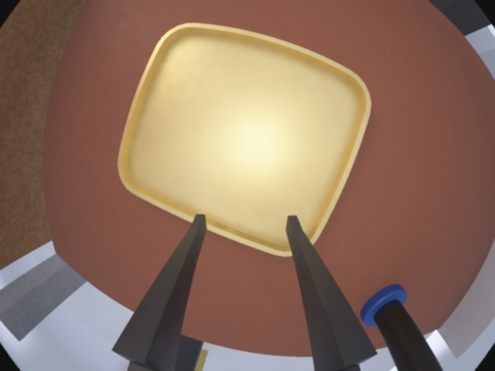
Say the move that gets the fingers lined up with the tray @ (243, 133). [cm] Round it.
0 cm left / 6 cm up
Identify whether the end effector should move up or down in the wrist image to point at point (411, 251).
down
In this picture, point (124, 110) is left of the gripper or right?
left
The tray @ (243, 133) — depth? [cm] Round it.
17 cm
